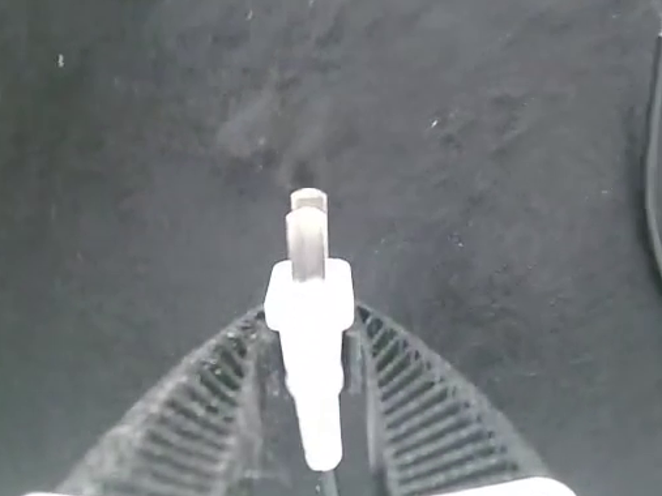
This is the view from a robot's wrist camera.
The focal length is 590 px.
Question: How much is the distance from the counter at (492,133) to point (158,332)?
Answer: 11.4 cm

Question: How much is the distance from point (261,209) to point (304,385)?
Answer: 6.6 cm

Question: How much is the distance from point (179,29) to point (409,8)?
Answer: 6.4 cm

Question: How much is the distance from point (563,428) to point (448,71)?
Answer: 11.8 cm

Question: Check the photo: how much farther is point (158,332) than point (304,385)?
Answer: 5.3 cm

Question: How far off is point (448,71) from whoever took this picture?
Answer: 17.1 cm

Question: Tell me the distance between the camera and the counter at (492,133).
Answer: 17.4 cm

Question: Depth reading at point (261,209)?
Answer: 17.3 cm

